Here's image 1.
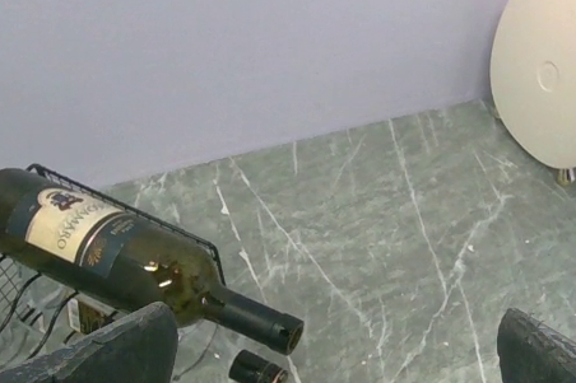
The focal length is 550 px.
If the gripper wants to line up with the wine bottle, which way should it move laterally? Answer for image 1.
left
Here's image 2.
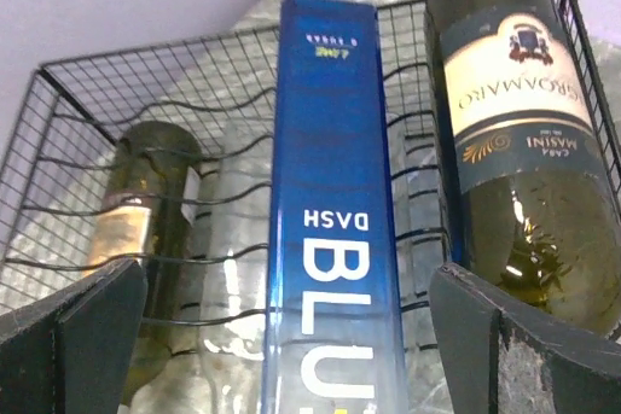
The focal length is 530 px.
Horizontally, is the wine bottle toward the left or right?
right
